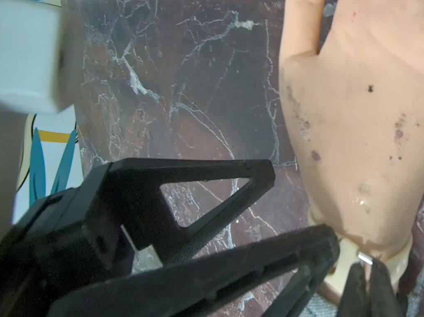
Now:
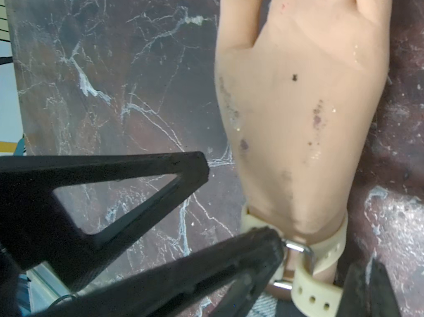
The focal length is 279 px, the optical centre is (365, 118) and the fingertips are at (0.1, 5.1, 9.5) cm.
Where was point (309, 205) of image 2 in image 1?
[386, 220]
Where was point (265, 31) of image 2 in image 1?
[332, 38]
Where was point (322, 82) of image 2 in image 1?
[403, 94]
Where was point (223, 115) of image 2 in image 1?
[290, 124]
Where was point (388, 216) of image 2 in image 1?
out of view
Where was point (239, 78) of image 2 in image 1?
[308, 86]
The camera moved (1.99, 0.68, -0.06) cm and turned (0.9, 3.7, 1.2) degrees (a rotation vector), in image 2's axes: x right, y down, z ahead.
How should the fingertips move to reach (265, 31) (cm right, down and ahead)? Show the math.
Same point in image 1: (332, 38)
Lens distortion: small
With the camera's turn undone = (332, 38) rotated by (-0.9, -3.7, -1.2) degrees = (312, 43)
Disparity in x = 312 − 265 = 47 px
Pixels from centre = 312 − 365 = -53 px
Depth = (focal length × move right − pixels from centre × move ahead) / disparity = (279 × 1.99 − (-53) × (-0.06)) / 47 = (555.21 − 3.18) / 47 = 552.03 / 47 = 11.7 cm
Right of the camera ≈ -4.2 cm
Down from the camera ≈ -3.4 cm
Offset = (right, down, depth) − fingertips = (-4.2, -3.4, 11.7) − (0.1, 5.1, 9.5) = (-4.3, -8.5, 2.2) cm
Between the fingers? no
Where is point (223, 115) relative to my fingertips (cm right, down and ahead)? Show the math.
Same point in image 1: (290, 124)
Lens distortion: small
With the camera's turn undone = (290, 124) rotated by (-0.9, -3.7, -1.2) degrees = (270, 130)
Disparity in x = 270 − 223 = 47 px
Pixels from centre = 270 − 365 = -95 px
Depth = (focal length × move right − pixels from centre × move ahead) / disparity = (279 × 1.99 − (-95) × (-0.06)) / 47 = (555.21 − 5.7) / 47 = 549.51 / 47 = 11.7 cm
Right of the camera = (x − centre x) × depth / focal length = (223 − 365) × 11.7 / 279 = -6.0 cm
Down from the camera = (y − centre y) × depth / focal length = (115 − 118) × 11.7 / 279 = -0.1 cm
Offset = (right, down, depth) − fingertips = (-6.0, -0.1, 11.7) − (0.1, 5.1, 9.5) = (-6.1, -5.2, 2.2) cm
Between the fingers? no
